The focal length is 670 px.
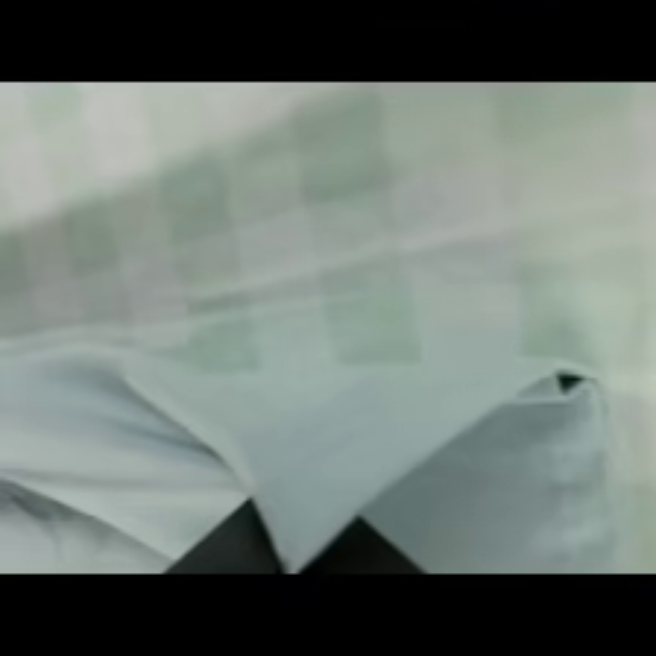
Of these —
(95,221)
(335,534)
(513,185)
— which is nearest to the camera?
(335,534)

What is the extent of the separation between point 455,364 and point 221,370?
0.385 feet

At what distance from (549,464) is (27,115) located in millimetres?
313

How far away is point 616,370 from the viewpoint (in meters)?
0.224

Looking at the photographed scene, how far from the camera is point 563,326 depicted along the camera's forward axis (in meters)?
0.229

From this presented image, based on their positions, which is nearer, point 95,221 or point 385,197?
point 385,197

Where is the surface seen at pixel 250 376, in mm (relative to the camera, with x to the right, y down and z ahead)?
(-16, 6, 313)

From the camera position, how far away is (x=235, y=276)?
0.304 metres

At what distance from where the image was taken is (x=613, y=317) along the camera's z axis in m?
0.219

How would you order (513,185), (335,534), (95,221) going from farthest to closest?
(95,221)
(513,185)
(335,534)

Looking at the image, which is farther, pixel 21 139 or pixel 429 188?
pixel 21 139

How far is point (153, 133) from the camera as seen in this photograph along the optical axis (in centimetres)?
31.4

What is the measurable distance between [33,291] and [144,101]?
141 mm

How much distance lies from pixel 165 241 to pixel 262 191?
0.063m

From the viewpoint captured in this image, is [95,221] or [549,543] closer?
[549,543]

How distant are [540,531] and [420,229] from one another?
12.1 cm

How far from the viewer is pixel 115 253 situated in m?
0.347

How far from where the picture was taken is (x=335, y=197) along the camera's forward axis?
0.876 feet

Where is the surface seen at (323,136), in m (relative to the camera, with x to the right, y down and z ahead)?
(0.015, -0.090, 0.265)

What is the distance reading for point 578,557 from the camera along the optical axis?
0.806 ft

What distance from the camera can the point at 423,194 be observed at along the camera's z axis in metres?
0.247

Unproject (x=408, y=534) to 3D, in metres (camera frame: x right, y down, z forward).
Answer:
(0.052, 0.071, 0.281)

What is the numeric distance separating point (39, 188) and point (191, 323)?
12.7 centimetres
